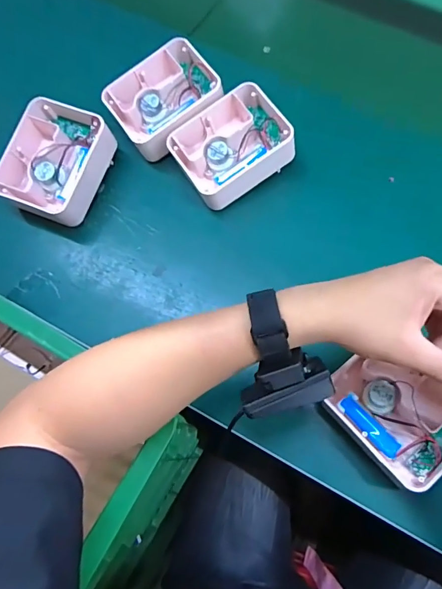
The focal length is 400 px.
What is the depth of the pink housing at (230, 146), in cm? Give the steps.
Opposite edges: (187, 178), (282, 113)
Physical span ~ 13.6 cm
Span in pixels = sqrt((282 - 187)**2 + (178 - 113)**2) = 115 px
Distance from the camera = focal length * physical span / span in pixels = 400 * 13.6 / 115 = 47.3 cm
